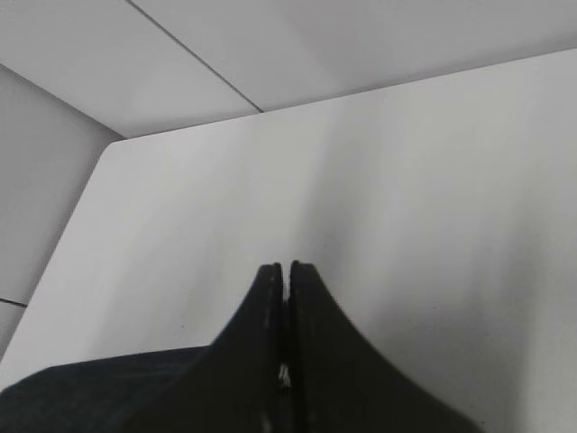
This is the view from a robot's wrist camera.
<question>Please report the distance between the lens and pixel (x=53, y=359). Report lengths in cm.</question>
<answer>55.8 centimeters</answer>
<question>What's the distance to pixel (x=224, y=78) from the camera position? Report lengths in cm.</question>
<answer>45.6 centimeters</answer>
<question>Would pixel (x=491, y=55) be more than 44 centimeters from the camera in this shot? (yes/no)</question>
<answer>no</answer>
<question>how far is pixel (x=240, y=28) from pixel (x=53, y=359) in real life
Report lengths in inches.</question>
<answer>18.4 inches</answer>
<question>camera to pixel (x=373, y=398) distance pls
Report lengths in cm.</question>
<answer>6.3 centimeters</answer>
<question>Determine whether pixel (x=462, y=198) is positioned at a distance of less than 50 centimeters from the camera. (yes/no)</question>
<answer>yes</answer>
